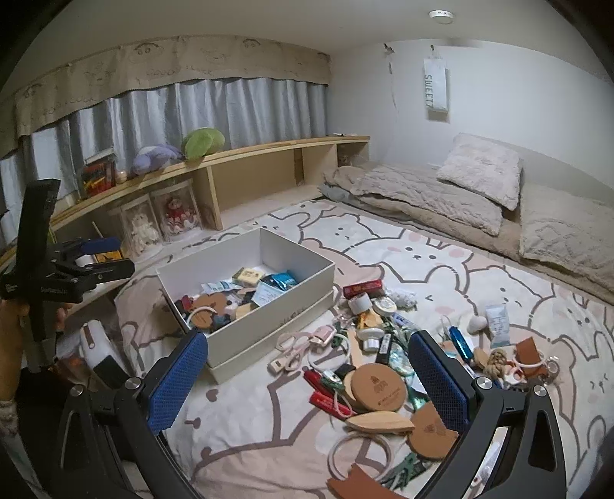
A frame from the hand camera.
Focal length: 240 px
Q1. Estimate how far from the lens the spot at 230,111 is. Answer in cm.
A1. Depth: 96.1 cm.

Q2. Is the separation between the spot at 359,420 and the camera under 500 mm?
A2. yes

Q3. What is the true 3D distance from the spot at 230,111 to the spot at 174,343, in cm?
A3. The distance is about 108.3 cm.

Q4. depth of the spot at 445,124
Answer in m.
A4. The camera is 0.934 m from the spot at 445,124.

